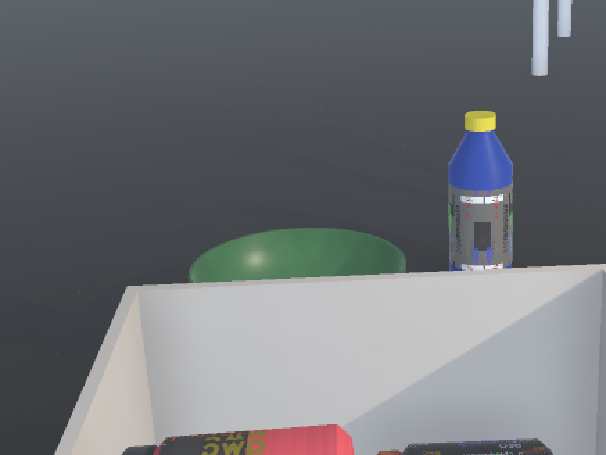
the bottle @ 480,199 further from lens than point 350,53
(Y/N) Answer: N
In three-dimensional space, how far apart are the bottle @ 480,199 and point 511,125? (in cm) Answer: 61.3 centimeters
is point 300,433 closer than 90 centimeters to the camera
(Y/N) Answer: Y
